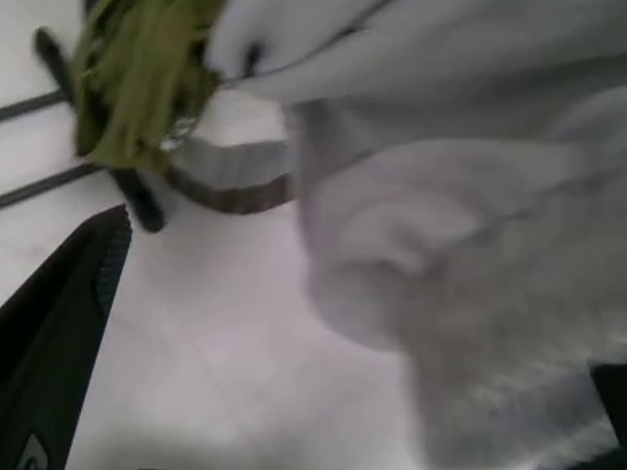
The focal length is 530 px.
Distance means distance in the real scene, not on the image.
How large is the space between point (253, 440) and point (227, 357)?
125mm

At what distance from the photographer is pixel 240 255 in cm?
85.9

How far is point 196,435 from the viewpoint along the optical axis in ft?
2.398

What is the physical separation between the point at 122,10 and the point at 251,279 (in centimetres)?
50.6

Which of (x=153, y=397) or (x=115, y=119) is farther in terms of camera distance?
(x=153, y=397)

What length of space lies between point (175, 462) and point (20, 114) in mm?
596

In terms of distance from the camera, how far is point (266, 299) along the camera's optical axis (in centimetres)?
84.5

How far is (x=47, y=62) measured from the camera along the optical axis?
2.792 ft

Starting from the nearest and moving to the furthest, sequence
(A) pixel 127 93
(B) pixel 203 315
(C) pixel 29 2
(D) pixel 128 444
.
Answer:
(A) pixel 127 93
(D) pixel 128 444
(B) pixel 203 315
(C) pixel 29 2

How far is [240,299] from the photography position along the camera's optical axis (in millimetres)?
830

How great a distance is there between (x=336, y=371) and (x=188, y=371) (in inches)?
9.24

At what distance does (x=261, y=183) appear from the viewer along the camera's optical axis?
0.762 metres

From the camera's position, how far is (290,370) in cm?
81.5

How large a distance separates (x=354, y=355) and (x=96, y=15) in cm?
62.9

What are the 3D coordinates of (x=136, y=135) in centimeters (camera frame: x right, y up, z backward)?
(-16.1, 9.1, -47.0)

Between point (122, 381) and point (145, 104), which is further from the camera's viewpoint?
point (122, 381)

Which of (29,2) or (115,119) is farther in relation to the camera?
(29,2)

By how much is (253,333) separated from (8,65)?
612 millimetres

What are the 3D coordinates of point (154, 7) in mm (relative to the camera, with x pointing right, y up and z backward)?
(-127, 182, -410)

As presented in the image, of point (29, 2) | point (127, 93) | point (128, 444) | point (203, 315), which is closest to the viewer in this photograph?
point (127, 93)

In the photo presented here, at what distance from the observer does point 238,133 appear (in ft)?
1.843

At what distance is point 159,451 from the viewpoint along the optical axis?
2.317 ft

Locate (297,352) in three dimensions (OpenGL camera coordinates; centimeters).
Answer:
(-2.6, -18.8, -83.0)
